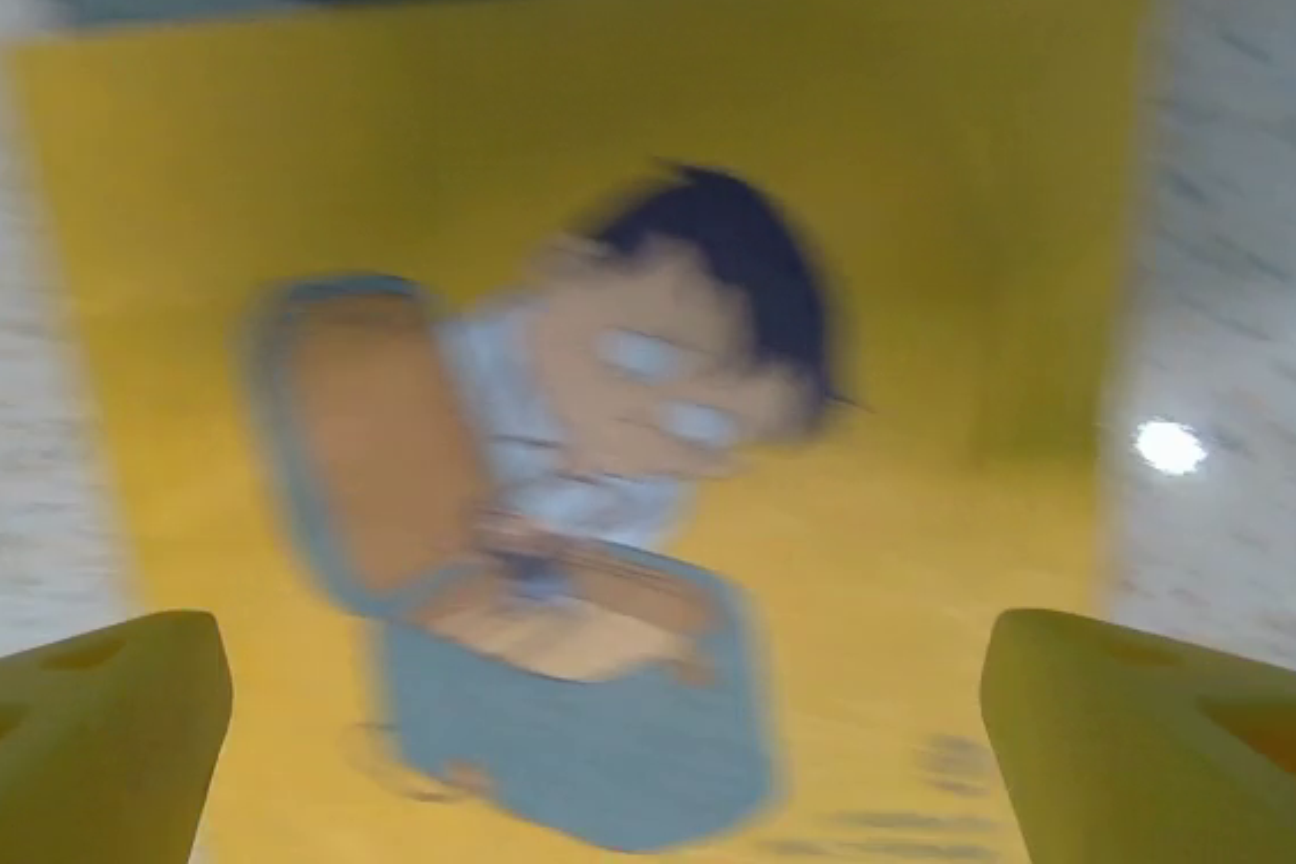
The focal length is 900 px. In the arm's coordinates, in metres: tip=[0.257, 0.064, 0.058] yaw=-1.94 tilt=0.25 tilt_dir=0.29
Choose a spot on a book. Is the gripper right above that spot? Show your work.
Book: at (587, 336)
Where the gripper would land: (639, 500)
Error right in the image ≈ -0.007 m
Error up in the image ≈ 0.024 m
Image right, in the arm's axes = (cos(yaw), sin(yaw)) = (cos(-1.94), sin(-1.94)) = (-0.361, -0.933)
Image up, in the arm's axes = (-sin(yaw), cos(yaw)) = (0.933, -0.361)
Move = error right * image right + error up * image up = -0.007 * (-0.361, -0.933) + 0.024 * (0.933, -0.361) = (0.025, -0.002) m
New position = tip + move = (0.257, 0.064) + (0.025, -0.002) = (0.282, 0.062) m
Distance to move = sqrt(0.025^2 + (-0.002)^2) = 0.025 m
Lined up (within 0.02 m)? 0.025 >= 0.02, so no
